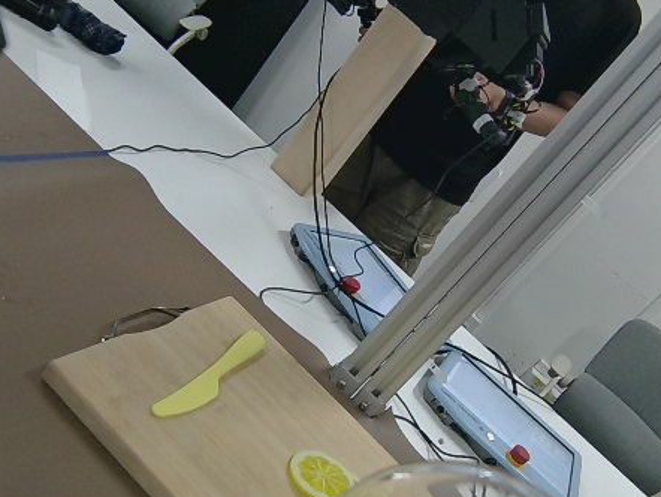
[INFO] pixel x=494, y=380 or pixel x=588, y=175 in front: Pixel x=588, y=175.
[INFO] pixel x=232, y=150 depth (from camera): 136.7 cm.
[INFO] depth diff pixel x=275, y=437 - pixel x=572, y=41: -101.0 cm.
